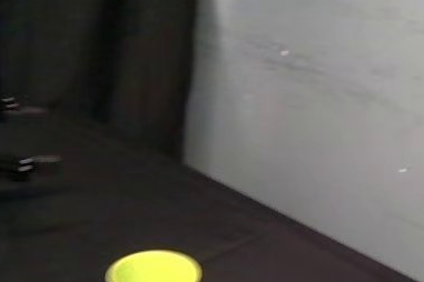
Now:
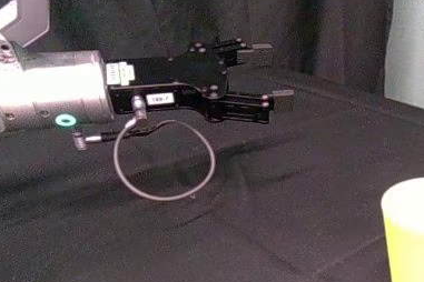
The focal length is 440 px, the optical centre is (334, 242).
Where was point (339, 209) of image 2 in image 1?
[99, 265]
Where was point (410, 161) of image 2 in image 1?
[178, 224]
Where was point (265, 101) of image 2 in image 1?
[26, 165]
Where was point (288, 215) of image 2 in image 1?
[45, 269]
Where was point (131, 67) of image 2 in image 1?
out of view
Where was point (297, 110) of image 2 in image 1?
[82, 160]
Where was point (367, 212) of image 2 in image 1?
hidden
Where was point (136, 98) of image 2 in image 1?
out of view
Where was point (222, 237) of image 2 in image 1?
out of view
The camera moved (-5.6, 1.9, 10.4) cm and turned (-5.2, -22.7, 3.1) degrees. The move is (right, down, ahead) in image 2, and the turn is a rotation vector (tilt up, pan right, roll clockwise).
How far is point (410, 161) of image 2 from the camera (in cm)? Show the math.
In image 1: (178, 224)
Lens distortion: small
Without the rotation = (178, 224) rotated by (5.2, 22.7, -3.1) degrees = (356, 189)
Parallax in x = 356 - 410 = -54 px
Pixels from centre = 356 - 334 = 22 px
Depth = (focal length * move right - pixels from centre * move ahead) / parallax = (440 * (-5.6) - 22 * 10.4) / (-54) = (-2464 - 228.8) / (-54) = -2692.8 / (-54) = 49.9 cm
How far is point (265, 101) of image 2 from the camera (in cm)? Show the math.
In image 1: (26, 165)
Lens distortion: too large to triangulate
Estimated depth: about 36.8 cm
